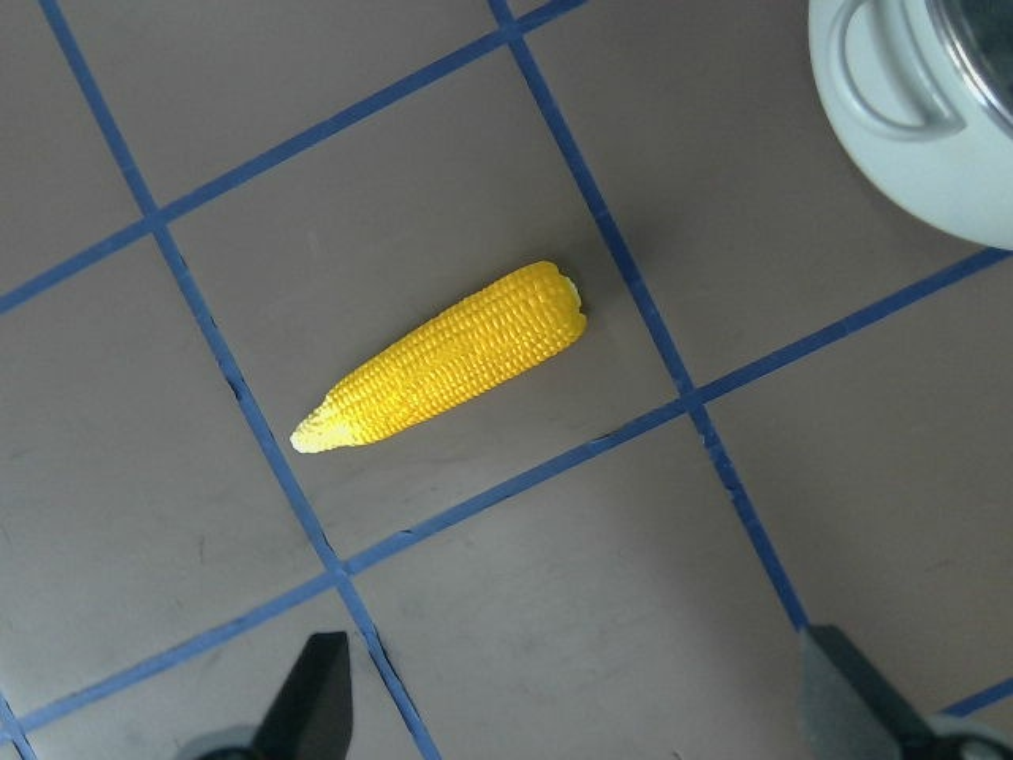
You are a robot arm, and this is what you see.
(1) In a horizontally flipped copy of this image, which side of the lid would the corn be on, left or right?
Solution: Right
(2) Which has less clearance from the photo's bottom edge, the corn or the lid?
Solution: The corn
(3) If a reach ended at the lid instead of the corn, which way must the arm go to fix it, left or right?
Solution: Left
